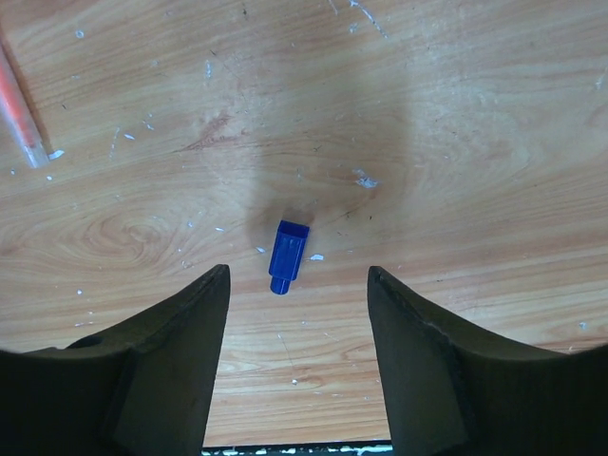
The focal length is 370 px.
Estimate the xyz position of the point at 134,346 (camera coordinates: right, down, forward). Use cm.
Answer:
(-3.2, 2.3, 7.1)

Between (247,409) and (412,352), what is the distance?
17.3cm

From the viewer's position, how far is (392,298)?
4.29 inches

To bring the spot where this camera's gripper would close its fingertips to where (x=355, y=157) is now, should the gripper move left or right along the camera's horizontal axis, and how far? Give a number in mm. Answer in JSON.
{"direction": "right", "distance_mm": 28}

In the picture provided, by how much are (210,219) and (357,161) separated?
0.071 meters

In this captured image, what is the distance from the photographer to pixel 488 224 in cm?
15.3

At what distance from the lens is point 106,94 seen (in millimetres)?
147

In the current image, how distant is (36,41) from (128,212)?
0.075m

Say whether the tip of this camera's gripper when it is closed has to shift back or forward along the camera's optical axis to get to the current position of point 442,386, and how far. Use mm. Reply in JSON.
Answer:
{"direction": "back", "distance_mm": 77}

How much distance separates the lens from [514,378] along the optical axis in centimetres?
4.8

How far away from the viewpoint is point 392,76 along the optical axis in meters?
0.131

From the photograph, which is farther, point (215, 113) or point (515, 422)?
point (215, 113)

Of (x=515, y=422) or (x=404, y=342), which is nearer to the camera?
(x=515, y=422)

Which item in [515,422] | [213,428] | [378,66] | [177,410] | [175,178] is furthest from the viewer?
[213,428]

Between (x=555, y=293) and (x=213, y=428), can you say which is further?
(x=213, y=428)

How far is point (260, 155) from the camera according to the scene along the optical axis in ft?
0.496

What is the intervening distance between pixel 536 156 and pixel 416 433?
110 mm

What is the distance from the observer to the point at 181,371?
8.9cm

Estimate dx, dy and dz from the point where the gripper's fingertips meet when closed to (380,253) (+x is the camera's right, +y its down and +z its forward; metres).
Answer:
(0.042, -0.007, 0.016)

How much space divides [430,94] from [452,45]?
0.056ft

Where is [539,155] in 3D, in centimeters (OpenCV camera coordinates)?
(8.9, -2.6, 13.7)

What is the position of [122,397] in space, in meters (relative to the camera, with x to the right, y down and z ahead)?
(-0.029, 0.028, 0.059)

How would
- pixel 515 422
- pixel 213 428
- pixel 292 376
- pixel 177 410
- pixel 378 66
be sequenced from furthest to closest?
pixel 213 428, pixel 292 376, pixel 378 66, pixel 177 410, pixel 515 422

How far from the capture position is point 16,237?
188 millimetres

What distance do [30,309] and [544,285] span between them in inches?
10.63

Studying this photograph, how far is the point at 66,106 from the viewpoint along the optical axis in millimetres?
152

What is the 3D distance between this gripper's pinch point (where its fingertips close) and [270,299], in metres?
0.041
